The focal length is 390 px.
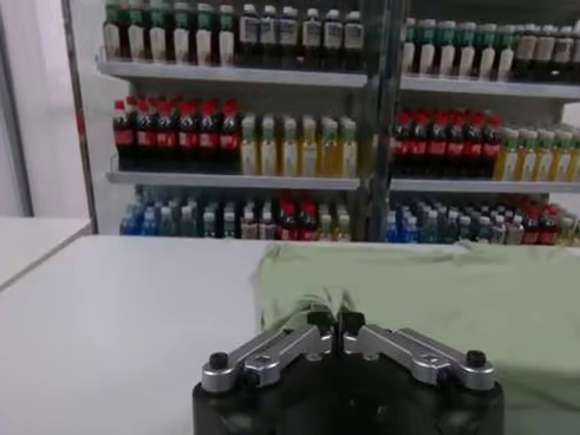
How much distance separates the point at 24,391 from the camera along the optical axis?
31.2cm

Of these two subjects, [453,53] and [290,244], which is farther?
[453,53]

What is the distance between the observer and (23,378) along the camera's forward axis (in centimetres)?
32.6

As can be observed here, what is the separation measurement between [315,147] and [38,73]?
4.985ft

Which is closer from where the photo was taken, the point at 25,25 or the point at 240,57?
the point at 240,57

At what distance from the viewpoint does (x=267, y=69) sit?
1322 mm

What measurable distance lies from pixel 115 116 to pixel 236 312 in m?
1.182

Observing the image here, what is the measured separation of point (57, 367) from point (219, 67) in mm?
1150

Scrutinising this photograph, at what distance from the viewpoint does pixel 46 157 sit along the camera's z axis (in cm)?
209.7

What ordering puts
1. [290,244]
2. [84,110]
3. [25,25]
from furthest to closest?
[25,25], [84,110], [290,244]

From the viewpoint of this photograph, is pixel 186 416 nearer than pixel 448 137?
Yes

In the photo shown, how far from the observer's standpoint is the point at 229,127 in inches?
54.32

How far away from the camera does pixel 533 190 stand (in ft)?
4.702

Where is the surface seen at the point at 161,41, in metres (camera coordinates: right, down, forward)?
(-0.422, -0.576, 1.309)

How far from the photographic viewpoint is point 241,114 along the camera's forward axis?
1.507m

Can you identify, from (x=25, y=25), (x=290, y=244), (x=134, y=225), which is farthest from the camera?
(x=25, y=25)

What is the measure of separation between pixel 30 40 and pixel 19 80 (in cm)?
20.1

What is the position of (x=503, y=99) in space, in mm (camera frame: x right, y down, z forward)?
(950, -521, 1678)

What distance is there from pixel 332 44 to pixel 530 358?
124.7cm

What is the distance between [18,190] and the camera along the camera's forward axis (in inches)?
81.56

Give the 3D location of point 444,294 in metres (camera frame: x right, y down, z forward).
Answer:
(0.182, 0.091, 0.445)

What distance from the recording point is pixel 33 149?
2.080 m

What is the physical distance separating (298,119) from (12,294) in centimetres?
116.5
